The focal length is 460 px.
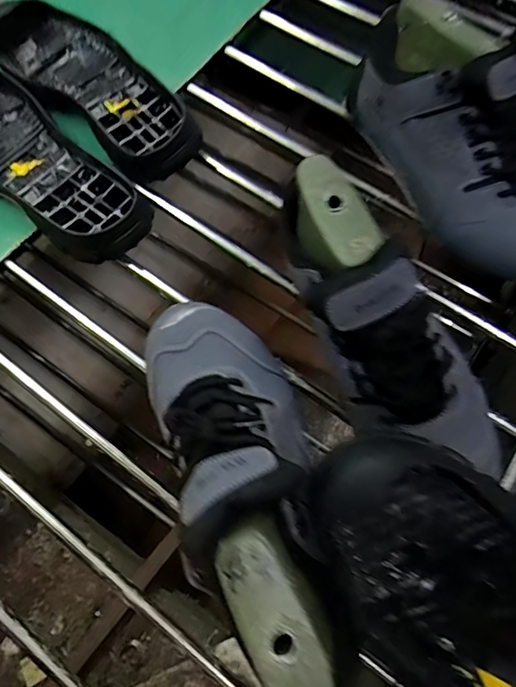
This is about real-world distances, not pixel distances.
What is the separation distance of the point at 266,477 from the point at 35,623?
482 mm

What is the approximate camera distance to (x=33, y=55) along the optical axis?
526 millimetres

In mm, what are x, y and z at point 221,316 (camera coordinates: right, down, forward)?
(-28, -22, 361)

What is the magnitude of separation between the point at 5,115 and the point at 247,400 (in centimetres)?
43.0

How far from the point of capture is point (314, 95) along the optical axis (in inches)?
19.89

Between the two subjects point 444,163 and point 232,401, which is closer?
point 232,401

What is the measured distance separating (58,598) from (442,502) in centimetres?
51.4

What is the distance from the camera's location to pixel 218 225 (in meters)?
0.862

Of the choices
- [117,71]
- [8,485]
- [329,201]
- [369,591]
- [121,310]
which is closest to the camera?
[369,591]

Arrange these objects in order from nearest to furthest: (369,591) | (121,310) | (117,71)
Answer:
(369,591) < (117,71) < (121,310)

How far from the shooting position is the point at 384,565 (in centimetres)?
27.5

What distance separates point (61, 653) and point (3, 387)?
386 millimetres

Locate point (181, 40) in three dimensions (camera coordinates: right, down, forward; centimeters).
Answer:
(-9.3, -37.0, 55.5)

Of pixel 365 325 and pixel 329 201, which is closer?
pixel 365 325

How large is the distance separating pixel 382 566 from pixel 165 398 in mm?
181

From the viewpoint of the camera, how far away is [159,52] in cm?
55.8

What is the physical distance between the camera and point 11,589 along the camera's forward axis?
566mm

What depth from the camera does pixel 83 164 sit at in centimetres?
46.8

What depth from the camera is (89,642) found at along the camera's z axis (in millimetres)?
549

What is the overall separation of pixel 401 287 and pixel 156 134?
0.321 m

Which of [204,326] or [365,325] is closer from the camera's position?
[365,325]

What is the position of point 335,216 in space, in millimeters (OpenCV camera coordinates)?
(54, -89, 316)

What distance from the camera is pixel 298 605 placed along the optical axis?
0.247 m
